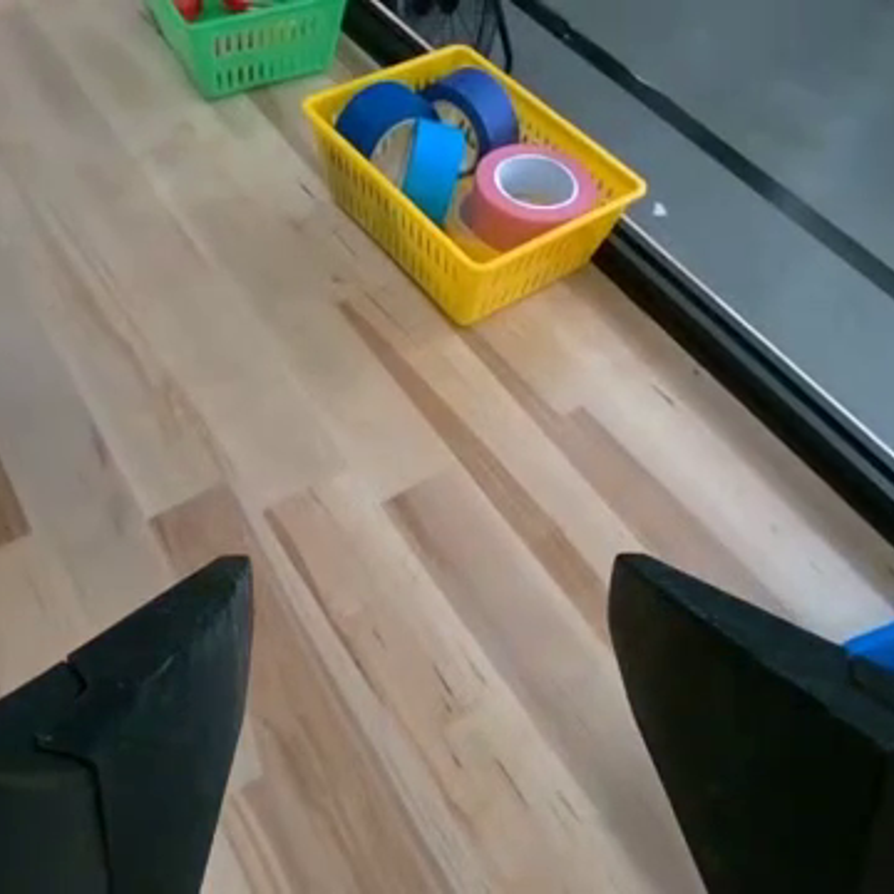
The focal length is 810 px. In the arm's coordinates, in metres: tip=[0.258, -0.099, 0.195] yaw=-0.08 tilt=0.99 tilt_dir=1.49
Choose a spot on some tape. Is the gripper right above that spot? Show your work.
Tape: at (527, 189)
Going straight down, the gripper lands at: (398, 854)
Error right in the image ≈ 0.071 m
Error up in the image ≈ 0.301 m
Image right, in the arm's axes = (cos(yaw), sin(yaw)) = (cos(-0.08), sin(-0.08)) = (0.997, -0.080)
Image up, in the arm's axes = (-sin(yaw), cos(yaw)) = (0.080, 0.997)
Move = error right × image right + error up × image up = 0.071 × (0.997, -0.080) + 0.301 × (0.080, 0.997) = (0.095, 0.294) m
Target = tip + move = (0.258, -0.099) + (0.095, 0.294) = (0.353, 0.195) m
Distance to move = √(0.095² + 0.294²) = 0.309 m
Lined up (within 0.02 m)? 0.309 ≥ 0.02, so no
